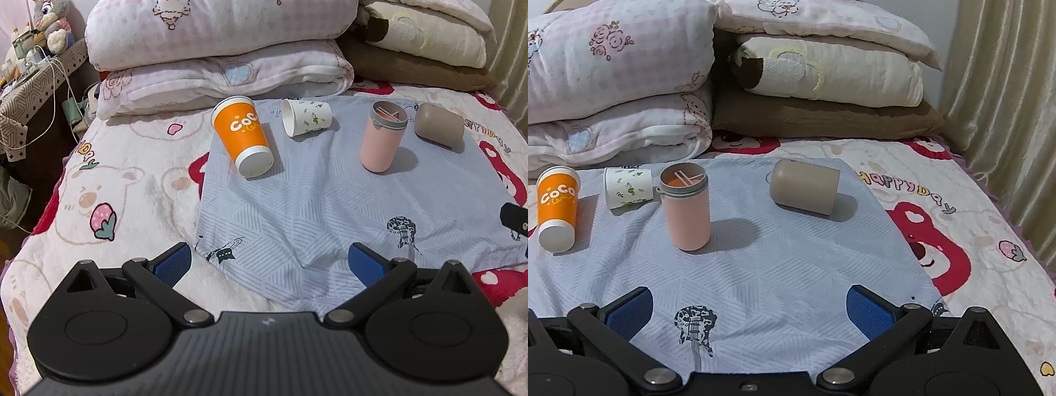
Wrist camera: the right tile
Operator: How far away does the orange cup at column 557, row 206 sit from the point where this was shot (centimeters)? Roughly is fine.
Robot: 39
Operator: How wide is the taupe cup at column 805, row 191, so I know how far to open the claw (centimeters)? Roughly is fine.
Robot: 8
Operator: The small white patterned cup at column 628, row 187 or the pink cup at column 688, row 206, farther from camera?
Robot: small white patterned cup
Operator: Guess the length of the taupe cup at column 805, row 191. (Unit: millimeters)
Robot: 111
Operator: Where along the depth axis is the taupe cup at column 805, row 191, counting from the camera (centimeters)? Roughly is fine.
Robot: 45
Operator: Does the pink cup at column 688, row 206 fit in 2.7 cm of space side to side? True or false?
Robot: false
